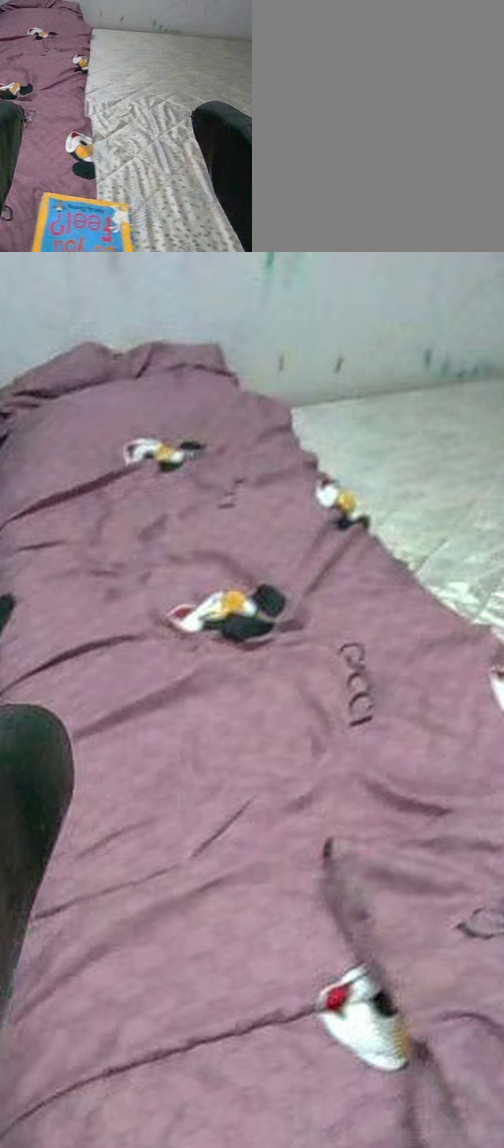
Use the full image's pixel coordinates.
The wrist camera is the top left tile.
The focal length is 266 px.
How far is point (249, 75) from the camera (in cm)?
109.4
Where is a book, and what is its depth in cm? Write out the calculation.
Position in the image: (82, 227)
Endpoints: (37, 223), (128, 223)
Size in the image = 128 - 37 = 91 px
Physical size ~ 15.8 cm
Distance = focal length * physical size / size in the image = 266 * 15.8 / 91 = 46.2 cm
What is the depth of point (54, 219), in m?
0.448
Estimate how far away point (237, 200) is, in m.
0.076
